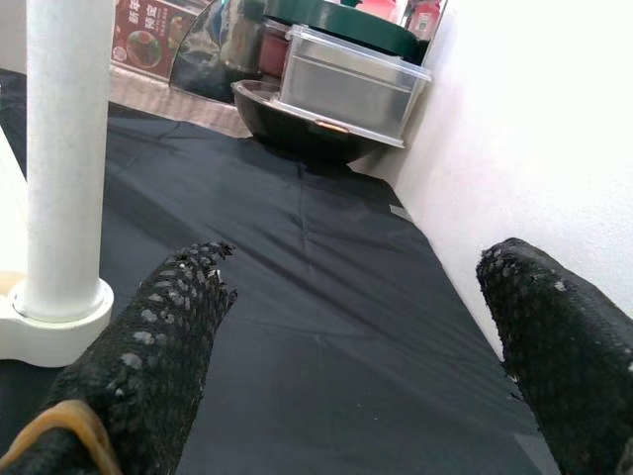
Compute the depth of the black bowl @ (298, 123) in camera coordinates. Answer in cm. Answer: Roughly 80.7cm
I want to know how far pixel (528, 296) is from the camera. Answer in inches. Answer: Roughly 3.2in
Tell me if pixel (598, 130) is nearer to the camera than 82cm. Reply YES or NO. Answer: YES
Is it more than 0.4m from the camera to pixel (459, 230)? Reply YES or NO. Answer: YES
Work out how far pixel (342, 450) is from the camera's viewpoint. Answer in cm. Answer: Roughly 25.7cm
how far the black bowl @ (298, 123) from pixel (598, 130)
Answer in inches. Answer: Roughly 21.0in
